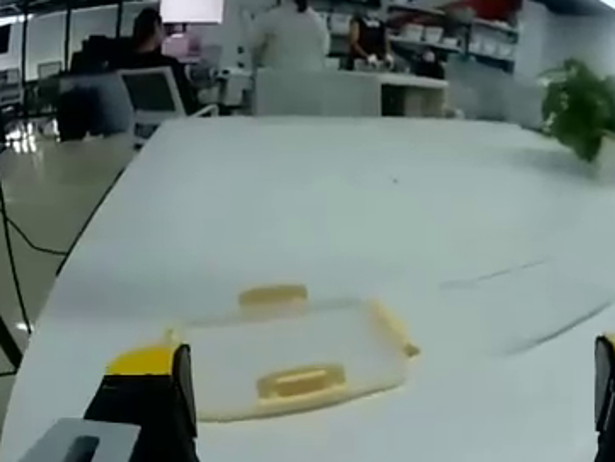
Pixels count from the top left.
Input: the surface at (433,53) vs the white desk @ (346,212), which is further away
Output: surface at (433,53)
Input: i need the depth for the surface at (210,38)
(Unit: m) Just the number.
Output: 4.38
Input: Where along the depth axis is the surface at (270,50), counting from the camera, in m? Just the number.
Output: 2.28
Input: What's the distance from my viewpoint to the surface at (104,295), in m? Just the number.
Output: 0.33
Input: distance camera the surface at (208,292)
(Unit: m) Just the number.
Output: 0.35
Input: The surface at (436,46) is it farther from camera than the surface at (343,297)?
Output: Yes
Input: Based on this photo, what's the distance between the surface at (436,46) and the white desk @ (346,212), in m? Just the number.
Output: 5.33
